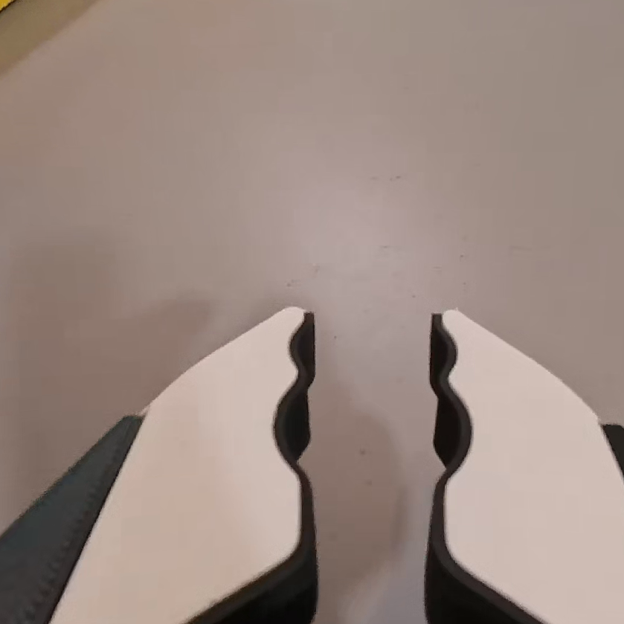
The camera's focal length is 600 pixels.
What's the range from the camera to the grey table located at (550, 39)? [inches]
Approximately 10.5 in.
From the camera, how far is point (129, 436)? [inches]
Roughly 3.7 in.
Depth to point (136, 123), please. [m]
I'd estimate 0.353 m.
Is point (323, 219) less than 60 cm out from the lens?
yes
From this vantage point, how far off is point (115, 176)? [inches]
Roughly 13.2 in.
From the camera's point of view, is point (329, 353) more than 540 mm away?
no
